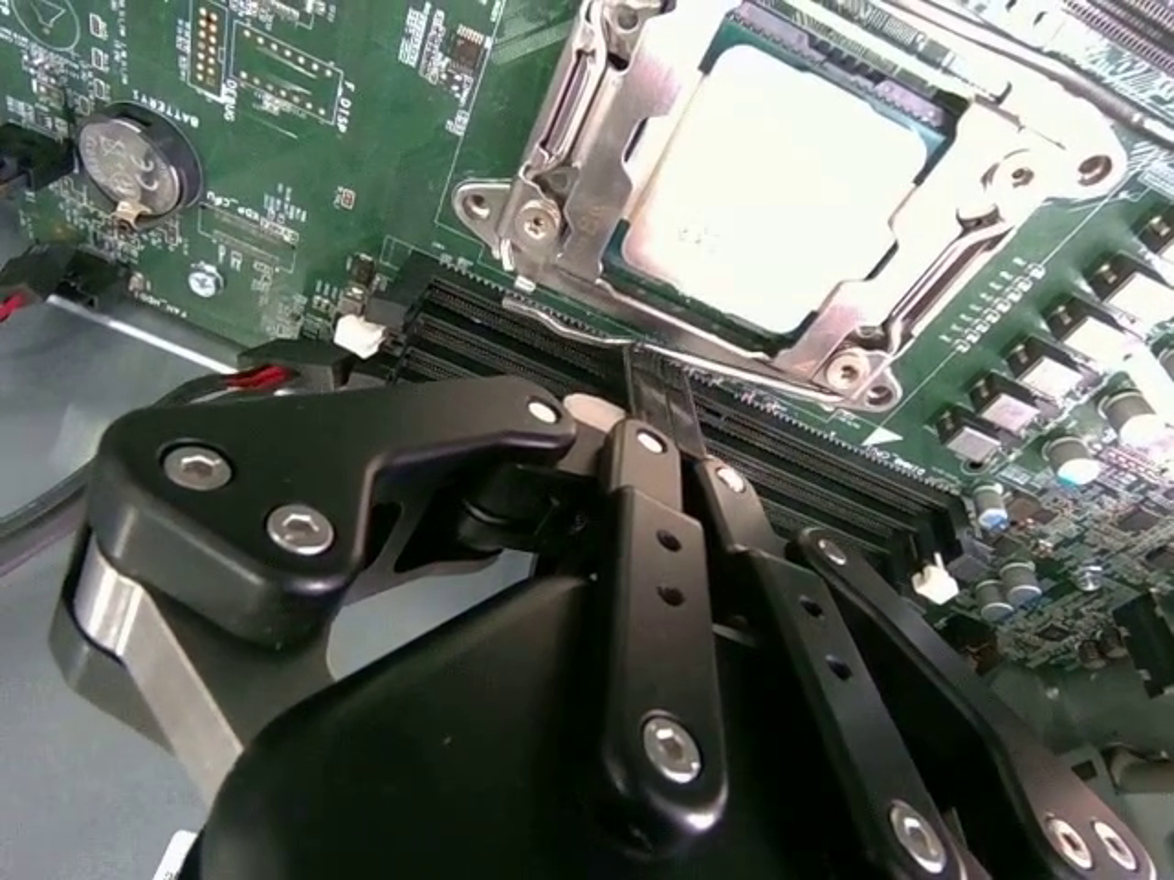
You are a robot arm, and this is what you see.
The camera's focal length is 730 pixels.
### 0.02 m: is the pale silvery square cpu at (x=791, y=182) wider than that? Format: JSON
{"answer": true}

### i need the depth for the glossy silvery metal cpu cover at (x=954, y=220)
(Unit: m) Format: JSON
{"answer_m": 0.125}

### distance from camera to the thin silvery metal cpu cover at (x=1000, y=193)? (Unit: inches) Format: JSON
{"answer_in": 4.7}

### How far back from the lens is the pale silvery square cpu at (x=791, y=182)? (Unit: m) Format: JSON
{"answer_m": 0.123}

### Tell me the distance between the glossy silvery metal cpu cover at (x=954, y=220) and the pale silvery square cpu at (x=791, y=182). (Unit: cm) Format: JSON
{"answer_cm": 3.0}

